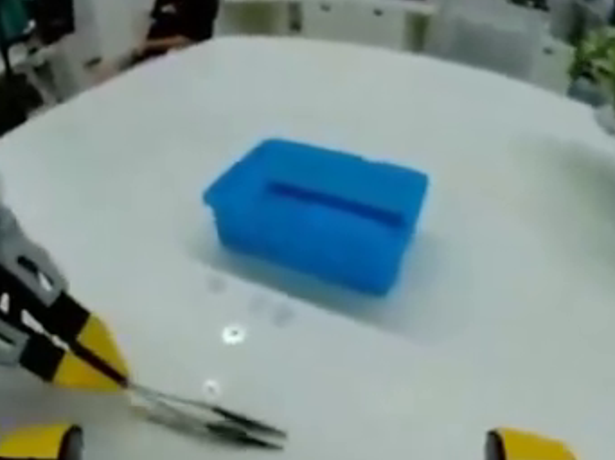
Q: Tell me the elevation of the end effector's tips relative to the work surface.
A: I'd estimate 10.3 centimeters.
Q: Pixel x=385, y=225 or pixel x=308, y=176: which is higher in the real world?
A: It's pixel x=308, y=176.
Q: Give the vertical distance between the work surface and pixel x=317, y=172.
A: Its height is 3.2 centimeters.
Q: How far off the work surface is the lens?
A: It's 23.3 centimeters up.
